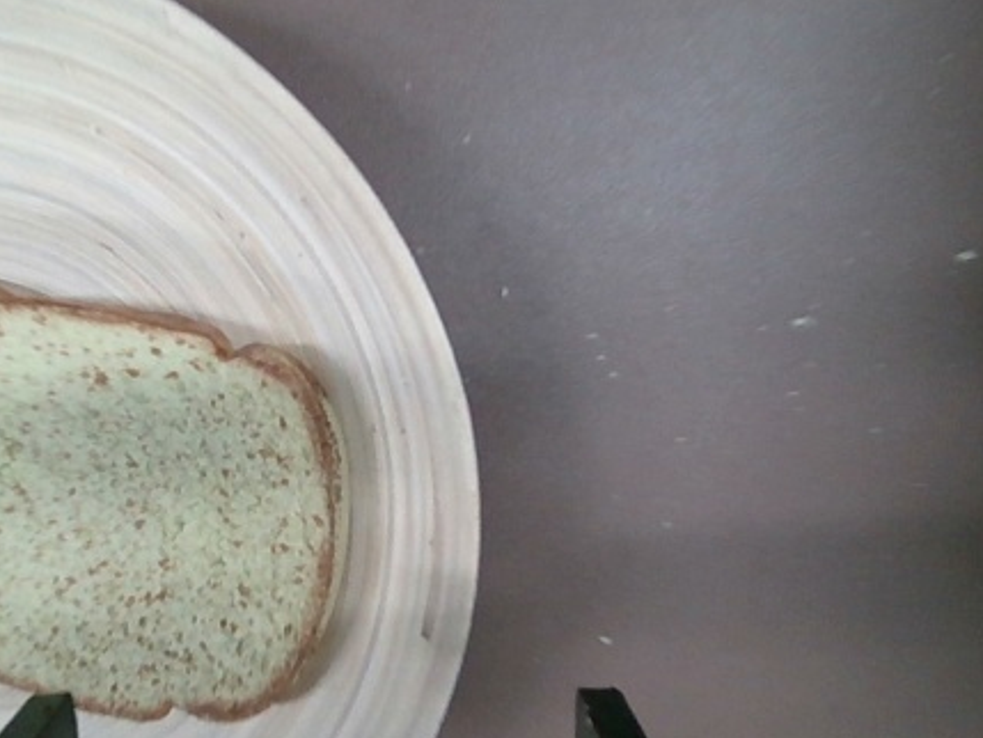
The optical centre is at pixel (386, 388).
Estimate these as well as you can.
Question: How would the fingertips need to move, in mm along the camera axes x right, y down, z forward, to reach the bread slice? Give x, y, z.
Answer: (-68, -31, 79)

